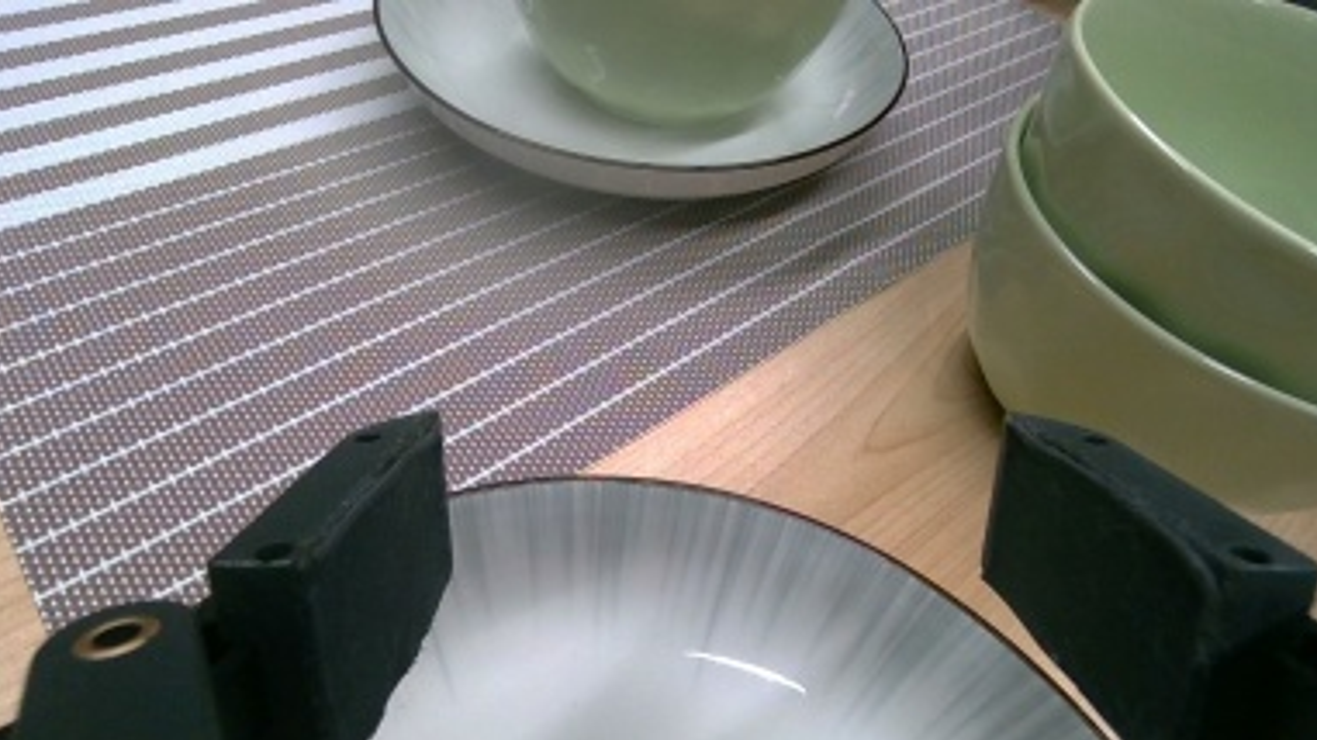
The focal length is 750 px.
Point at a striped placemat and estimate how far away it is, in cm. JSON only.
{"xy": [236, 267], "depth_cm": 20.4}
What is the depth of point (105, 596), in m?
0.148
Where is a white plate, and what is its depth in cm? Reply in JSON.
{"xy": [492, 88], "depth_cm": 25.7}
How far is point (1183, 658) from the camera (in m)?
0.067
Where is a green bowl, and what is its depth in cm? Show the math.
Location: (1087, 368)
Endpoints: (982, 221), (1291, 508)
Size in pixels = √((1291 - 982)² + (508 - 221)²) = 422 px
Actual size ≈ 8.8 cm
Depth = focal length × actual size / size in pixels = 750 × 8.8 / 422 = 15.6 cm
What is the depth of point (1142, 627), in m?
0.072
